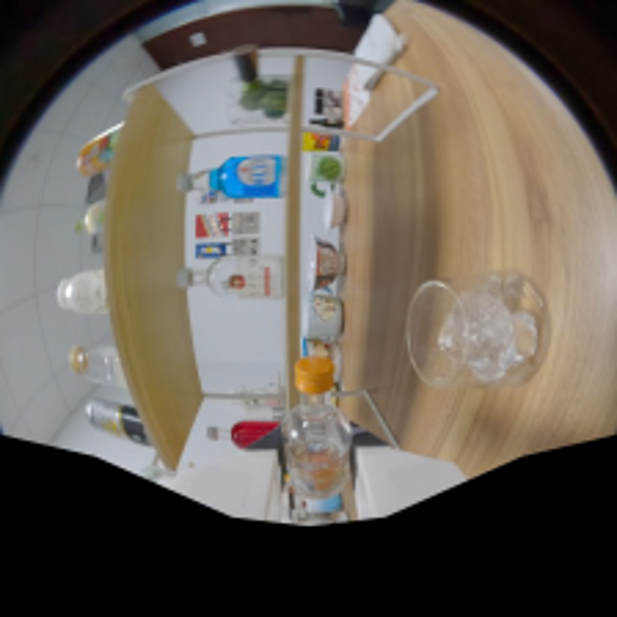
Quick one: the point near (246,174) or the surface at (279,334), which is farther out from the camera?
Comparing how far the surface at (279,334) and the point near (246,174) are from the camera, the farther is the surface at (279,334).
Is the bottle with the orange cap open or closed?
Closed, with its cap on
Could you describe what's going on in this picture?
A gripper holds a clear bottle with an orange cap near a wooden surface with a clear glass on it, beside shelves holding bottles and small cups.
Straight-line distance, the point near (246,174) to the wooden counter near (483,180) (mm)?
A straight line from the point near (246,174) to the wooden counter near (483,180) would be 200 mm long.
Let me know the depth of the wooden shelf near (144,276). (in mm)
The range from the camera to the wooden shelf near (144,276) is 223 mm.
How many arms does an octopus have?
An octopus has eight arms.
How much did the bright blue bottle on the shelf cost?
I can't tell its price from the photo.
